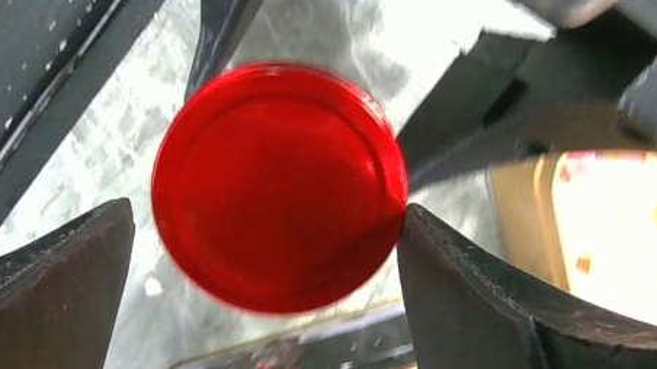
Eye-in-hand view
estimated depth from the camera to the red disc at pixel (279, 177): 14 cm
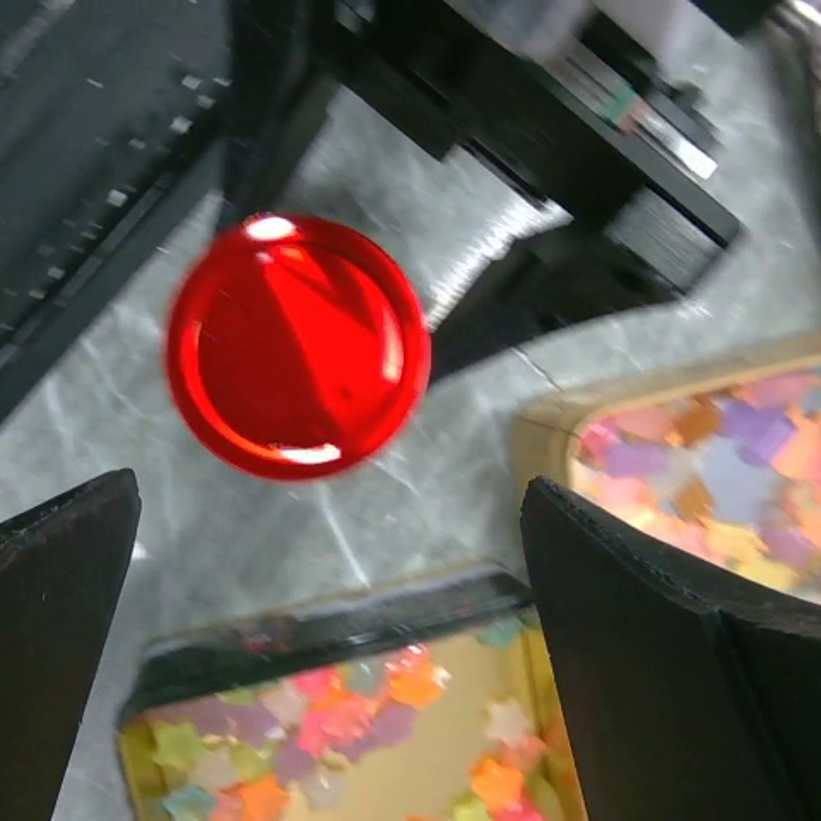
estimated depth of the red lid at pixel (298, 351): 16 cm
